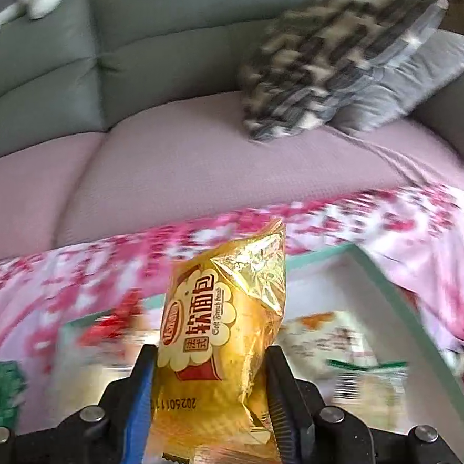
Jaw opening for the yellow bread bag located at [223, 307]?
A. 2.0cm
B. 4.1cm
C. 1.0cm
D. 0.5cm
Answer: B. 4.1cm
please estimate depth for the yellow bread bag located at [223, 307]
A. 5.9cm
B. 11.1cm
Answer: B. 11.1cm
